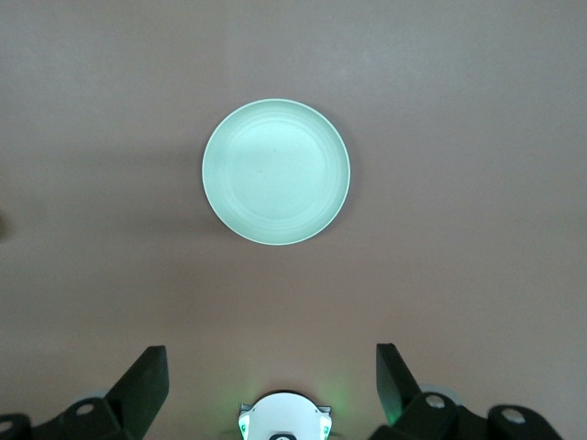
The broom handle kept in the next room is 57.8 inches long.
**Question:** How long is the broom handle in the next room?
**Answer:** The broom handle is 57.8 inches long.

**Question:** What's the length of the vector from pixel [463, 152] to the green plate at [274, 170]? Don't use digits.
**Answer:** Twenty-nine centimetres

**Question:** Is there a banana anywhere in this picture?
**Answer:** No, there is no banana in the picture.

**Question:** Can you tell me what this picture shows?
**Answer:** A round, pale mint-green plate sits on a plain greyish-brown surface, with black gripper parts and a white rounded device at the bottom edge.

**Question:** How far does the camera sit from pixel [75, 110]? Don't use digits.
**Answer:** Fifty-three centimetres

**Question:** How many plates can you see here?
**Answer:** There is one plate.

**Question:** Out of pixel [463, 152] and pixel [28, 403], which is closer in?
**Answer:** Pixel [463, 152]

**Question:** Can you tell if pixel [324, 329] is more than 100 centimetres away from the camera? (Y/N)
**Answer:** N

